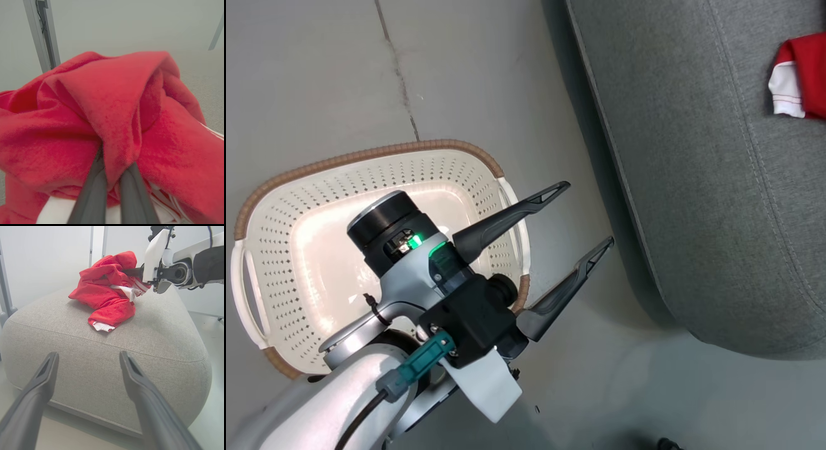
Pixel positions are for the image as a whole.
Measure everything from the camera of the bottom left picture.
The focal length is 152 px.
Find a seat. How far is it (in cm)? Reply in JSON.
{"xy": [157, 332], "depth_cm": 34.6}
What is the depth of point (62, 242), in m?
0.987
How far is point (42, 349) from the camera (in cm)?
37.0
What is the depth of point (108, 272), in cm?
34.7
